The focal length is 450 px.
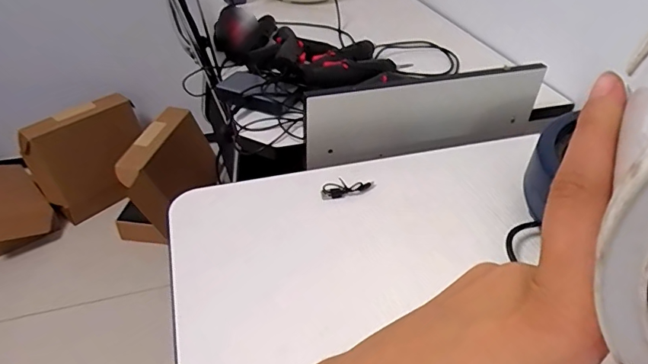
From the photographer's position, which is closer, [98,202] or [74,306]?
[74,306]

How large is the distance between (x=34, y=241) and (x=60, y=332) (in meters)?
0.346

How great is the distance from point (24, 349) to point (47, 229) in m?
0.409

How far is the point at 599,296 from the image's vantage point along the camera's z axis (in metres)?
0.099

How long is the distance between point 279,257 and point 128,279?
961 millimetres

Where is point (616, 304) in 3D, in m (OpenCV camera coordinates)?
(0.063, 0.026, 0.098)

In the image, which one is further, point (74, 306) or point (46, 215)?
point (46, 215)

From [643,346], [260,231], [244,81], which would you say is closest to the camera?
[643,346]

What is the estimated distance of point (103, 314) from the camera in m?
1.280

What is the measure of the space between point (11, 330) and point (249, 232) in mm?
1014

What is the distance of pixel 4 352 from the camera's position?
1202 millimetres

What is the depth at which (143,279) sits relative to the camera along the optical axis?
1360 millimetres

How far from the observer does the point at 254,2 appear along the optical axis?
3.678 feet

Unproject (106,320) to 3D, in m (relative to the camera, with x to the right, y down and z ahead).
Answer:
(-0.612, 0.387, 1.283)

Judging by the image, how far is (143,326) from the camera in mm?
1295

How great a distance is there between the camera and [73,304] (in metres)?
1.267

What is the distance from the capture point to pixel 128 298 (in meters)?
1.297

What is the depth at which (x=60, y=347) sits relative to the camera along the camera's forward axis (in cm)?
124.4

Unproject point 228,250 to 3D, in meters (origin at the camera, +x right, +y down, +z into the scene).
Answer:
(-0.125, 0.090, 0.598)

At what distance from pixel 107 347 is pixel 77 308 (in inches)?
5.39

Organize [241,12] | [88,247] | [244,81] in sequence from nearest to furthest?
[244,81] < [241,12] < [88,247]

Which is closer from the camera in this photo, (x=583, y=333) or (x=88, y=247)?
(x=583, y=333)

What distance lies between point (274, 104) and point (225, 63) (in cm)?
17.7
